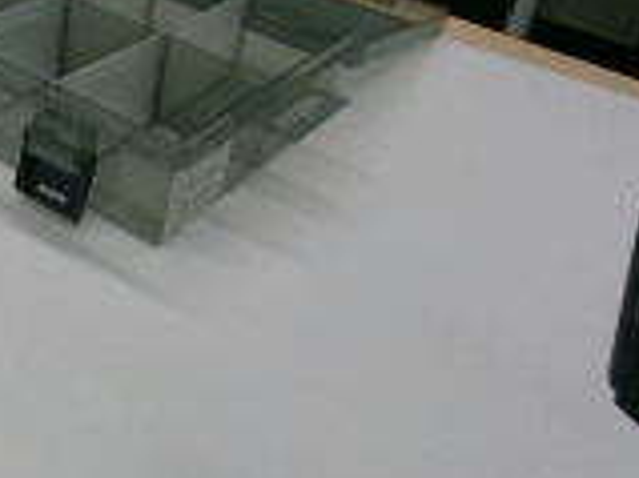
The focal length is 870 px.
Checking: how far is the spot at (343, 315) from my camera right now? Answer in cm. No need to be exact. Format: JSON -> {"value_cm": 28}
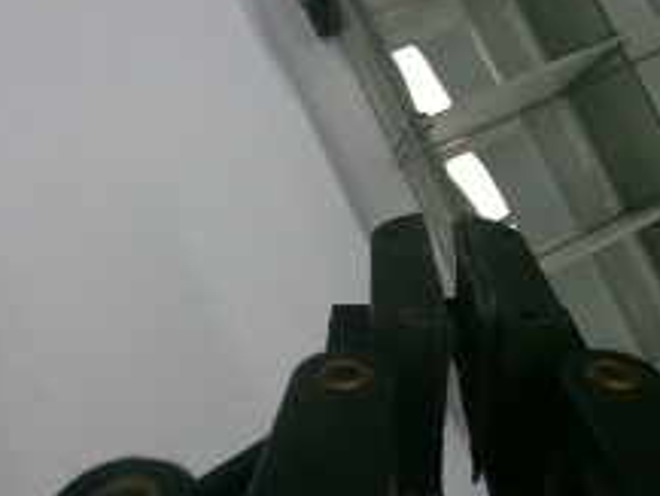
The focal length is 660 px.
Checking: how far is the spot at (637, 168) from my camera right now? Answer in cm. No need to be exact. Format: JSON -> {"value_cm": 20}
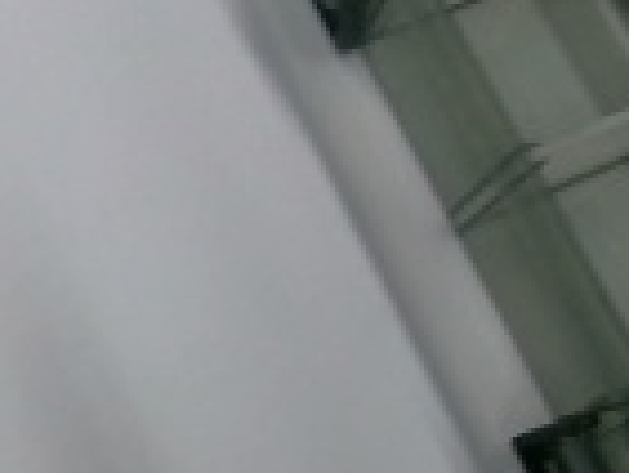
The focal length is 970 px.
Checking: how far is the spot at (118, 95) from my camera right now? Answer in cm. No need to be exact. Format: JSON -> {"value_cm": 21}
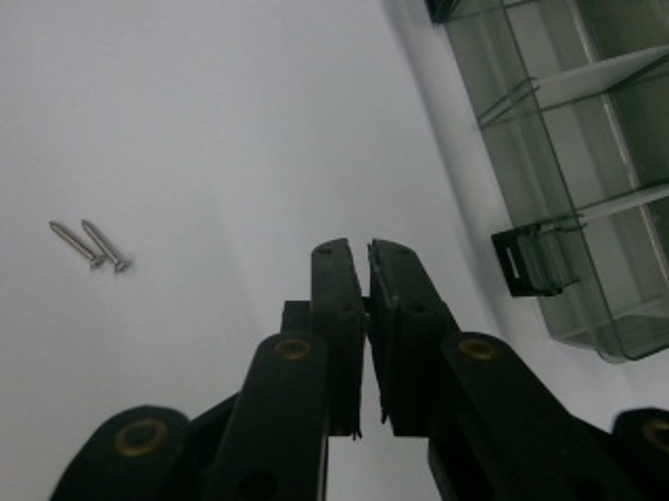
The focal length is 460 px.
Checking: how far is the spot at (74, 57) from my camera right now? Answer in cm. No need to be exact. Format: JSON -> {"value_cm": 17}
